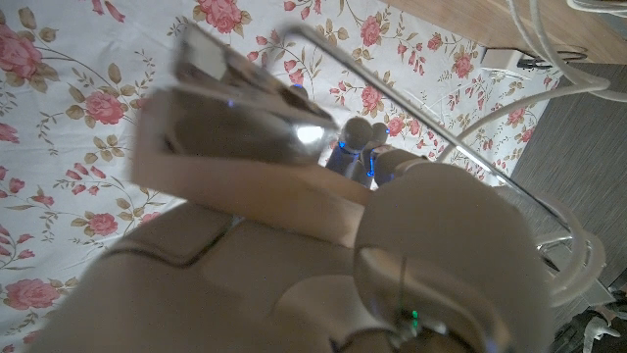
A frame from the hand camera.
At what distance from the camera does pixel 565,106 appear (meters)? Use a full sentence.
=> In camera coordinates, pixel 565,106 has a depth of 1.19 m.
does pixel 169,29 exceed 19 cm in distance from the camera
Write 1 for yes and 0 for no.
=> 1
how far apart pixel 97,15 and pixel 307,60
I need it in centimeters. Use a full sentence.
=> The distance separating pixel 97,15 and pixel 307,60 is roughly 32 cm.
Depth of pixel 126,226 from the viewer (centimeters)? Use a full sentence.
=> Measured from the camera, pixel 126,226 is 46 cm away.
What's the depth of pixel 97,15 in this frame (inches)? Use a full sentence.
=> Pixel 97,15 sits 12 in from the camera.
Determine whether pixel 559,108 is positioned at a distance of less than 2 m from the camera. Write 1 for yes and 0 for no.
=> 1
